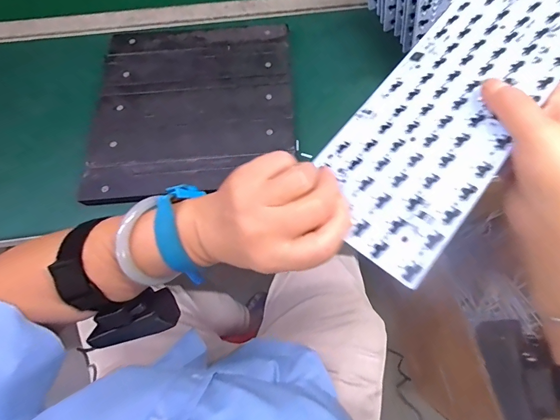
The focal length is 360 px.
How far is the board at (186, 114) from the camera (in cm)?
46.2
